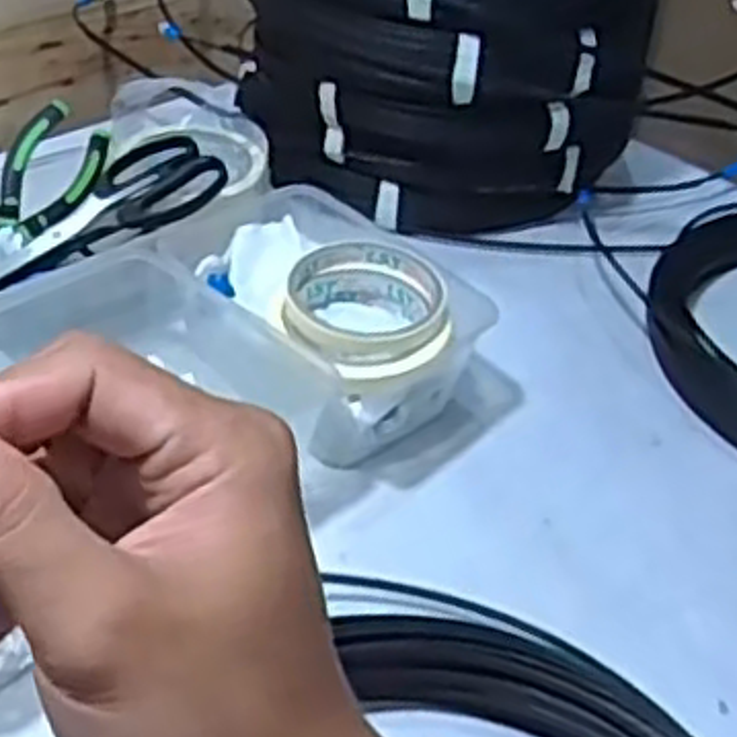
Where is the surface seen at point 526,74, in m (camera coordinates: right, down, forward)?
(0.098, -0.183, 0.749)

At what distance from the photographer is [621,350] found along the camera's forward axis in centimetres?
75.9

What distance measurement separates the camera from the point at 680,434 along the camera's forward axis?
27.43 inches

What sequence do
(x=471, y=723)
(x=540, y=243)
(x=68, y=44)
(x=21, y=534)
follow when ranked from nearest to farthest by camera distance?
(x=21, y=534)
(x=471, y=723)
(x=540, y=243)
(x=68, y=44)

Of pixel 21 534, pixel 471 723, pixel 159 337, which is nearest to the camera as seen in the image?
pixel 21 534

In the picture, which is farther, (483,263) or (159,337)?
(483,263)

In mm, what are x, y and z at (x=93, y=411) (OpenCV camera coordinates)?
(-62, 10, 269)

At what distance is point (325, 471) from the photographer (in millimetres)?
645

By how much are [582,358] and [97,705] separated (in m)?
0.540

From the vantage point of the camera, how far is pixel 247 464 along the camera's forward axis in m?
0.272

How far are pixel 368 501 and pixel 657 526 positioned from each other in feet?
0.484

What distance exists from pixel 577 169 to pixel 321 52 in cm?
19.3

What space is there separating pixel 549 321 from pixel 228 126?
0.811 ft

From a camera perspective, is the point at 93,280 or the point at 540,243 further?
the point at 540,243

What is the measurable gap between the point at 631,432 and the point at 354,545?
184 mm

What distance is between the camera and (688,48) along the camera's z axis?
62.08 inches

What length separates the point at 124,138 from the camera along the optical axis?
2.495ft

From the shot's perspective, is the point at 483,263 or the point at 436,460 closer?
the point at 436,460

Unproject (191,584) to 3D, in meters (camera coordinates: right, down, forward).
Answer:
(-0.037, 0.044, 0.254)

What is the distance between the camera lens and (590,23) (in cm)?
75.2

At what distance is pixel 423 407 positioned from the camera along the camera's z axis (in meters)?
0.667

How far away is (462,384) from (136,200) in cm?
22.0

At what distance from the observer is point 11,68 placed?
997 millimetres
